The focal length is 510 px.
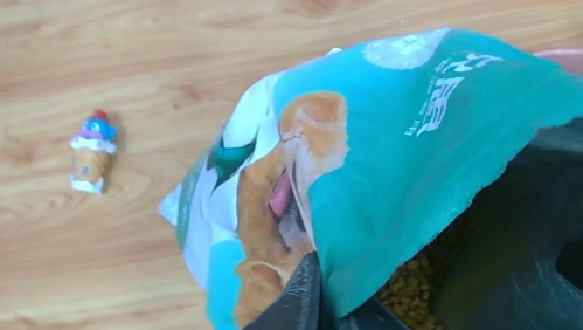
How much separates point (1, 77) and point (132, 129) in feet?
0.550

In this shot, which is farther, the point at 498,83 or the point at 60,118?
the point at 60,118

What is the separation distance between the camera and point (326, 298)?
108mm

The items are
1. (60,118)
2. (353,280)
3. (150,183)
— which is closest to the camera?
(353,280)

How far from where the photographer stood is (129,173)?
0.512 metres

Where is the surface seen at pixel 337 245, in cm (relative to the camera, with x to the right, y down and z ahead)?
(1.2, 2.0, 12.5)

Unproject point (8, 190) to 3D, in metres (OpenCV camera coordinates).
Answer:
(-0.284, 0.027, 0.530)

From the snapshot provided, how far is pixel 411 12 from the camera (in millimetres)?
512

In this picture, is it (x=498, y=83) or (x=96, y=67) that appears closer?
(x=498, y=83)

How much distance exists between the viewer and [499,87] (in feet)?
0.424

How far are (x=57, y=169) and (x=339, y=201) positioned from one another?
1.520 feet

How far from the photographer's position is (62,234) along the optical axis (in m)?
0.504

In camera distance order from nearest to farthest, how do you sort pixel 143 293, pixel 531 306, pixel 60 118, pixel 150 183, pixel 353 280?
pixel 353 280
pixel 531 306
pixel 143 293
pixel 150 183
pixel 60 118

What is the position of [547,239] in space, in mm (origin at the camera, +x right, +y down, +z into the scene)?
(89, 26, 167)

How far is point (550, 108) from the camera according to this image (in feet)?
0.364

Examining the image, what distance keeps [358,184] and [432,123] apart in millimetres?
27

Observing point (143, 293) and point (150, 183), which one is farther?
point (150, 183)

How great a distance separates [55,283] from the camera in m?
0.490

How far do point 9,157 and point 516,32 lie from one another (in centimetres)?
52.5

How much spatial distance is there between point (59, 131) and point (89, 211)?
0.095 m

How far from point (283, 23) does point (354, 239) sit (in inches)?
17.34

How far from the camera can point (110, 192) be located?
1.670 feet

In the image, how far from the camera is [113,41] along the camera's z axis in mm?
563
